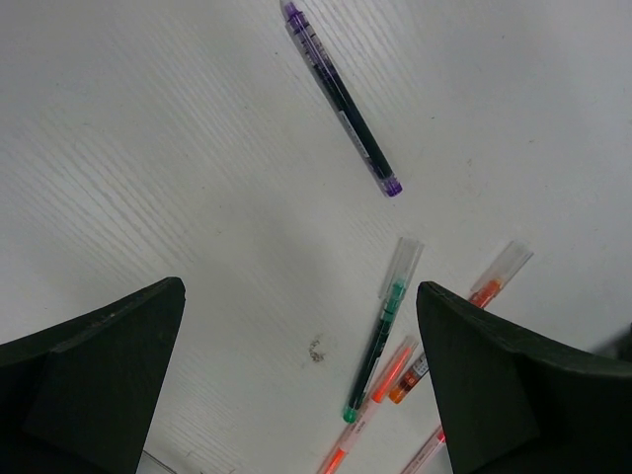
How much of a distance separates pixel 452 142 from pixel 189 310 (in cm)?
19.0

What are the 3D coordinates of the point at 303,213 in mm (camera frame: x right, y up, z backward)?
(-5, 17, -230)

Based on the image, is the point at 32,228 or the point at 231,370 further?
the point at 231,370

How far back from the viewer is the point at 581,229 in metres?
0.262

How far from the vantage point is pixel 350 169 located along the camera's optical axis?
0.226m

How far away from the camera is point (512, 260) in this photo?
26.1cm

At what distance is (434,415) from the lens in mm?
296

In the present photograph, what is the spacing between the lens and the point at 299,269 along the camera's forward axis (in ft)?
0.791

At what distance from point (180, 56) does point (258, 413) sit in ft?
0.755

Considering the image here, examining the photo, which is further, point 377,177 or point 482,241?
point 482,241

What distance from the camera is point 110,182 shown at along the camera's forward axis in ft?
0.684

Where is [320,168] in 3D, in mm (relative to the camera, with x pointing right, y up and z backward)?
(5, 43, -223)

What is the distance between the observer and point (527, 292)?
0.893ft

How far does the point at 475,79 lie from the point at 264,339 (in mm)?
204

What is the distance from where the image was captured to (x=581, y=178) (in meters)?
0.250

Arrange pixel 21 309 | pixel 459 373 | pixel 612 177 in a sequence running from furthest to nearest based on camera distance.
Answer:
pixel 612 177 > pixel 21 309 > pixel 459 373

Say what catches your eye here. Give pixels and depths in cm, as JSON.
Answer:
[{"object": "purple-ended dark pen", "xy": [341, 99], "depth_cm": 20.6}, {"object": "green-tipped pen", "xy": [380, 347], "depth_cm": 26.0}]

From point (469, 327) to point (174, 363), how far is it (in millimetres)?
206
